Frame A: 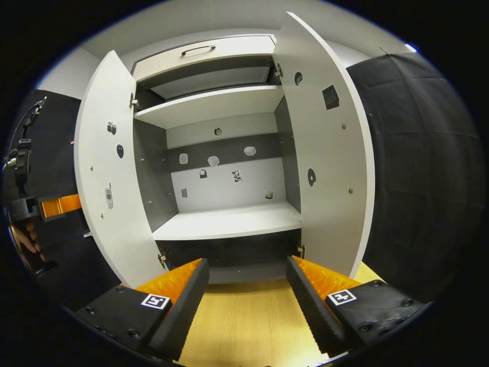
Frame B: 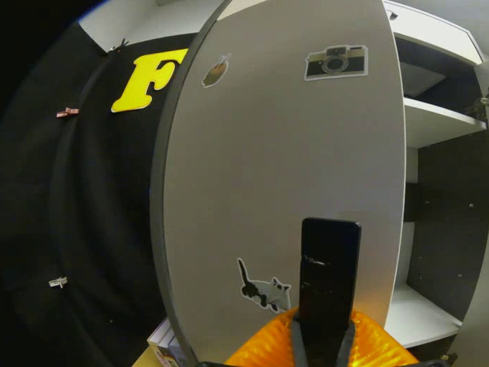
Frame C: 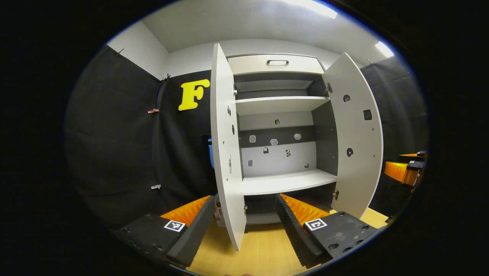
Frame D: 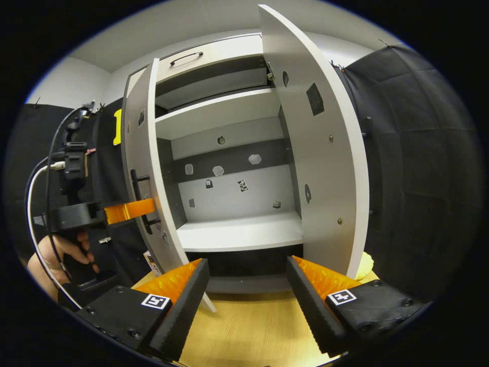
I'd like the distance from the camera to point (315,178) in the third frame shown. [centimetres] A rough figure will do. 53 cm
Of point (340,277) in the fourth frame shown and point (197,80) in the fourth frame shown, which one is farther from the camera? point (197,80) in the fourth frame shown
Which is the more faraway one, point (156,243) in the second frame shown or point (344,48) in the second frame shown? point (156,243) in the second frame shown
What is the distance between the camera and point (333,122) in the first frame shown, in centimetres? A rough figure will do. 15 cm
